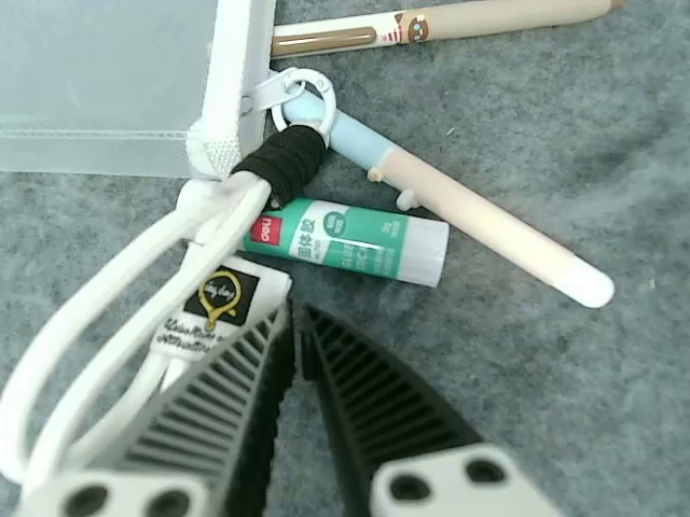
Question: From this vantage point, how far off is the surface at <542, 270>? Answer in centimetres. Leave out the unit.
Answer: 15.5

Question: From this vantage point, how far off is the surface at <211, 236>? Answer in centimetres. Leave out the unit.
Answer: 13.1

Question: From this vantage point, how far off is the surface at <72, 494>? Answer in centimetres. Leave out the unit.
Answer: 7.2

